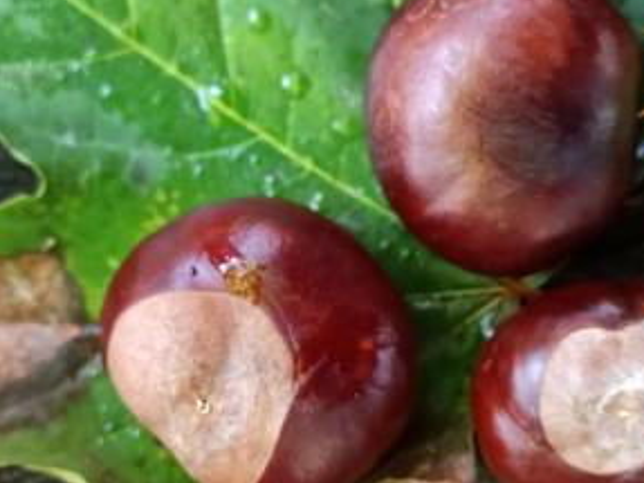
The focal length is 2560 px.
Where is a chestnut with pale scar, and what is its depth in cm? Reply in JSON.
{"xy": [261, 351], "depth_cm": 26.1}
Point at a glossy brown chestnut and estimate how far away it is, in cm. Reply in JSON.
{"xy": [503, 113], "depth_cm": 25.9}
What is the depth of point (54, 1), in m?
0.277
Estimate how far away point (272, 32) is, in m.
0.279
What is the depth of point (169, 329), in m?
0.262
